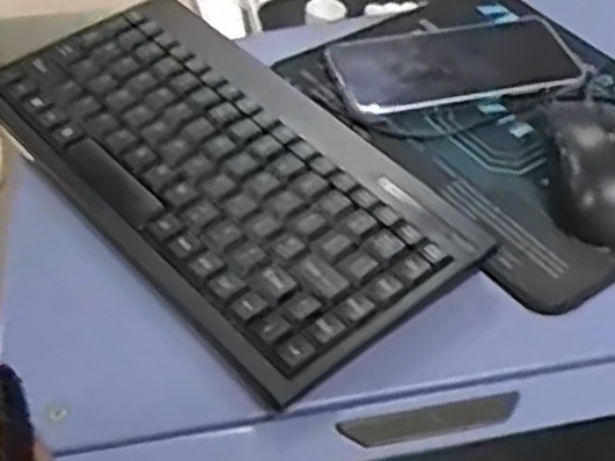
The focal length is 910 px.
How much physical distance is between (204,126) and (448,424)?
21.6 centimetres

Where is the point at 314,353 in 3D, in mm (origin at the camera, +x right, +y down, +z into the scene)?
(3, 56, 413)

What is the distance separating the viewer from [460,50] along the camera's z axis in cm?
59.4

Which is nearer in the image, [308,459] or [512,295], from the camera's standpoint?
[308,459]

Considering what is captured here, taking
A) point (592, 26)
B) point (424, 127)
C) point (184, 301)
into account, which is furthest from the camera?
point (592, 26)

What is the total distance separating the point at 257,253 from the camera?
0.450 m

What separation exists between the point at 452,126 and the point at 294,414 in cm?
22.8

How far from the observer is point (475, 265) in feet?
1.515

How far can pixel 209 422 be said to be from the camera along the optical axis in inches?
16.20

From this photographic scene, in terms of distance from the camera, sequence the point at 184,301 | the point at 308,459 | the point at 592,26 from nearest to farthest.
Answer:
the point at 308,459 → the point at 184,301 → the point at 592,26

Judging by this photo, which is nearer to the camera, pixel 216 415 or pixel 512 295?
pixel 216 415

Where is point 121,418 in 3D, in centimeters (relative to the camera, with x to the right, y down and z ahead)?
(-8.3, 8.4, 40.8)

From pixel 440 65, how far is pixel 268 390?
0.270m

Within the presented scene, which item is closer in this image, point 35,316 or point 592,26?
point 35,316

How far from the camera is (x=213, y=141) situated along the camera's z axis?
0.506 meters

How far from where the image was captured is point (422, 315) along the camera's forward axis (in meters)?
0.449

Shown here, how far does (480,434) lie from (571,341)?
7.3 centimetres

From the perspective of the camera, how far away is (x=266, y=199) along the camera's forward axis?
1.561 ft

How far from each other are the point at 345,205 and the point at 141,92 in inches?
5.88

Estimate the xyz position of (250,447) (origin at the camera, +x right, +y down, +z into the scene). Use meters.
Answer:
(-0.025, 0.096, 0.402)

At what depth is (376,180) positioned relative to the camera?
483mm

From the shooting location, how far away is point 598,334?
1.477 feet

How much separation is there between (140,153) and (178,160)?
2.3 centimetres
